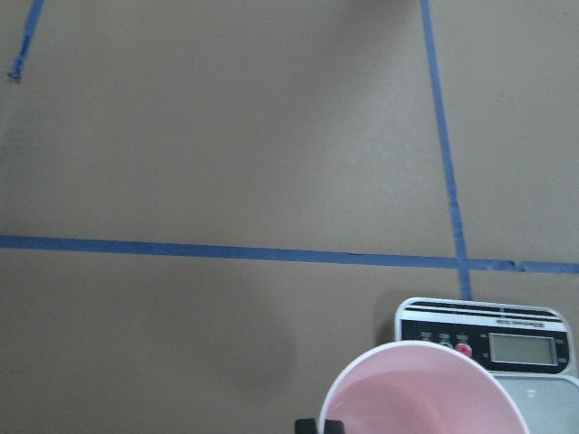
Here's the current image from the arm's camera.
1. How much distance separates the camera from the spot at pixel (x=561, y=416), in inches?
Somewhere near 11.9 inches.
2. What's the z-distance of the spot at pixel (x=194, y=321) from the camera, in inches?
Approximately 12.5 inches.
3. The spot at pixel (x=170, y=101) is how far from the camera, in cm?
Maybe 38.1 centimeters.
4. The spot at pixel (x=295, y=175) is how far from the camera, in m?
Somewhere near 0.373 meters.
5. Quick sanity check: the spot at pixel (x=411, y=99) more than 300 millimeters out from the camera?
yes
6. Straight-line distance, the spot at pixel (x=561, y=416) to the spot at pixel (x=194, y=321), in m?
Approximately 0.276 meters.
